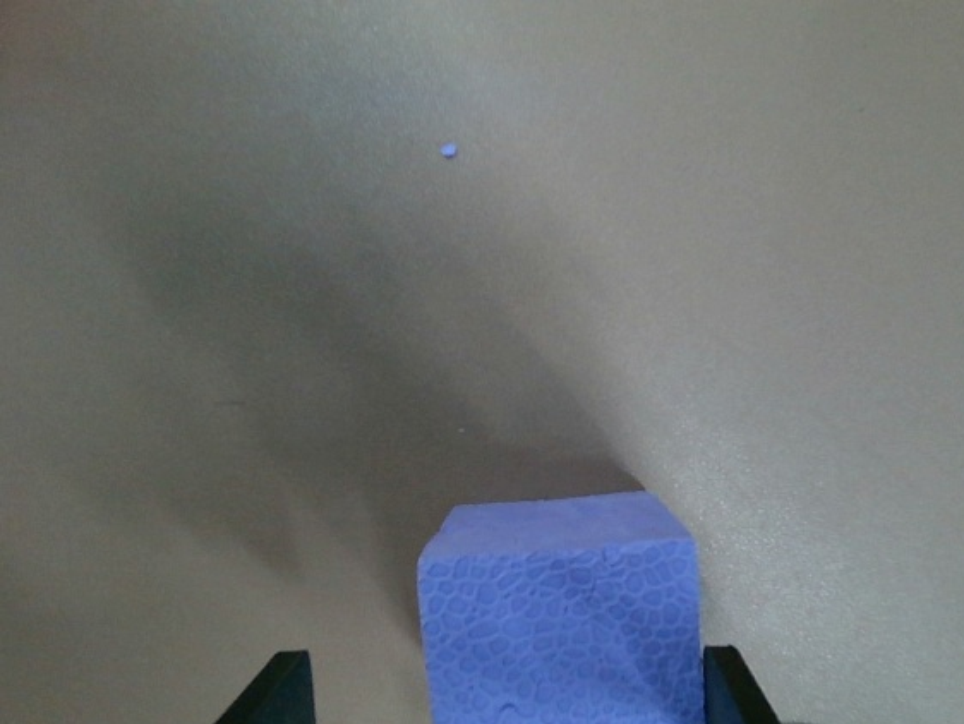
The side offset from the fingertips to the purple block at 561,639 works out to 1.2 centimetres right.
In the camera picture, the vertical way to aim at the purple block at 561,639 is up.
